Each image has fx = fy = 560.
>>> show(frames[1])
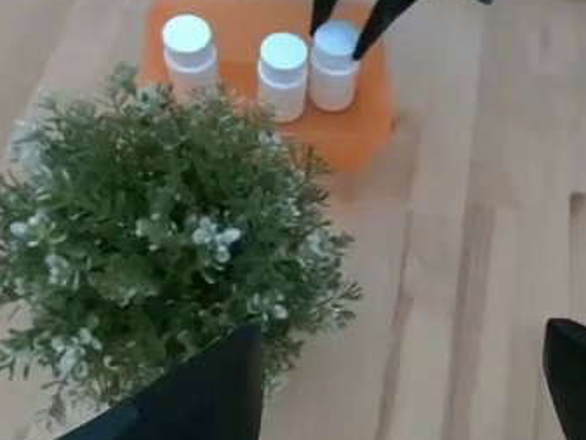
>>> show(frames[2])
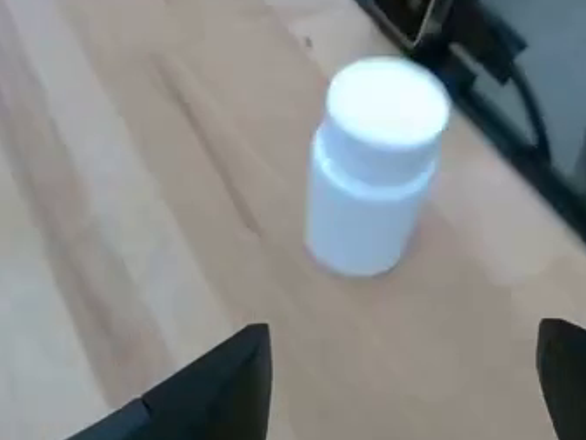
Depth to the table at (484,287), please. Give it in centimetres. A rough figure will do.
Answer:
21 cm
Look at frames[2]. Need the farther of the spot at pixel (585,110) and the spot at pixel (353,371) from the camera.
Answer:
The spot at pixel (585,110)
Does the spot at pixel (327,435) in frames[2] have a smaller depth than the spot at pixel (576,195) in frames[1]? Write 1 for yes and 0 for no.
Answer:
1
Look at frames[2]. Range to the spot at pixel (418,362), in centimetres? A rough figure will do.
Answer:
19 cm
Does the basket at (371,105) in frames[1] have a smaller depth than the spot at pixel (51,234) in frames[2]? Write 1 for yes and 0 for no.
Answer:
0
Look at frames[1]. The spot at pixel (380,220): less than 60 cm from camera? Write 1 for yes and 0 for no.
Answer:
1
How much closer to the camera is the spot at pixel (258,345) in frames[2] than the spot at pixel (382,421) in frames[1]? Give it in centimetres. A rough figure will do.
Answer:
30 cm
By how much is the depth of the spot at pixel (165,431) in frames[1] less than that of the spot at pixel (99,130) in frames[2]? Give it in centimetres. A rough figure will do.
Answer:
18 cm
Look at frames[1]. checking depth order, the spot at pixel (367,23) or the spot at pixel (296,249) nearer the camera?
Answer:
The spot at pixel (296,249)
